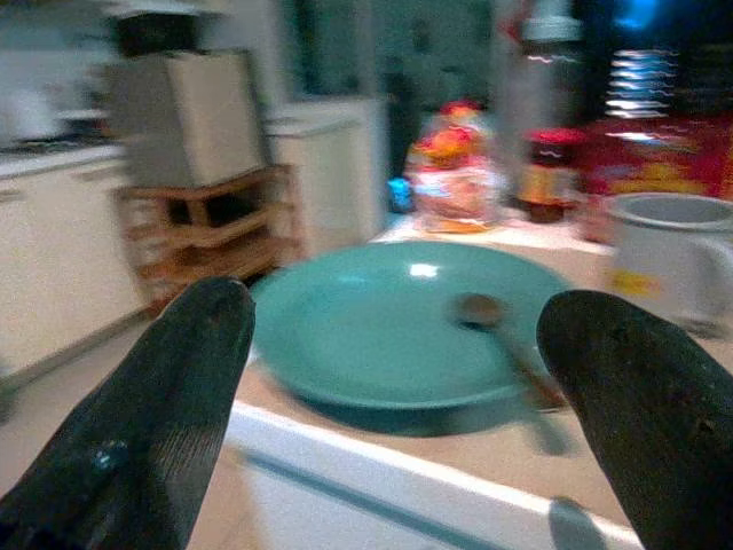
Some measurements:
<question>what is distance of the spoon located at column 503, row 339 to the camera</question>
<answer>That's 29 centimetres.</answer>
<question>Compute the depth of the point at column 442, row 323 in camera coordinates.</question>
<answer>Approximately 33 centimetres.</answer>
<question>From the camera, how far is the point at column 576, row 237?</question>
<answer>Looks like 49 centimetres.</answer>
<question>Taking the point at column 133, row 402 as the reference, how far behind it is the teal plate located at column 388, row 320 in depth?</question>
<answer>My estimate is 28 centimetres.</answer>
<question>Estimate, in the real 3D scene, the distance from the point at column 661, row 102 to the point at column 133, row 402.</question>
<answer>Roughly 62 centimetres.</answer>
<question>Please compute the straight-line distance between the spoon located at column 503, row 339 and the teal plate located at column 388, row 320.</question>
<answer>My estimate is 9 centimetres.</answer>
